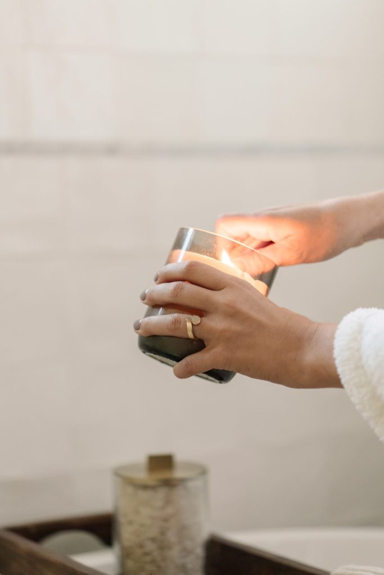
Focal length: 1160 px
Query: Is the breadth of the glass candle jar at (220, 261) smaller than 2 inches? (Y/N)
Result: N
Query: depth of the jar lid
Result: 45.2 inches
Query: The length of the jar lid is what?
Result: 3.6 inches
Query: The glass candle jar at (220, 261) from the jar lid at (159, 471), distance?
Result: 12.5 inches
